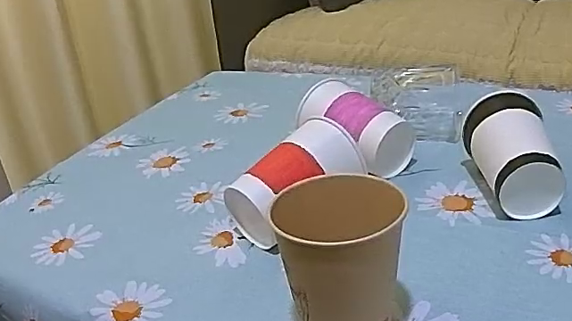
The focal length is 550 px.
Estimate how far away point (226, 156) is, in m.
0.553
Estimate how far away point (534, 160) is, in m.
0.365
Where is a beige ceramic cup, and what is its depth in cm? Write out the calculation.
Pixel: (333, 307)
Opposite edges: (285, 268), (397, 268)
Size in pixels = 397 - 285 = 112 px
Physical size ~ 5.5 cm
Depth = focal length * physical size / size in pixels = 550 * 5.5 / 112 = 27.0 cm
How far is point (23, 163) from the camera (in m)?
1.015
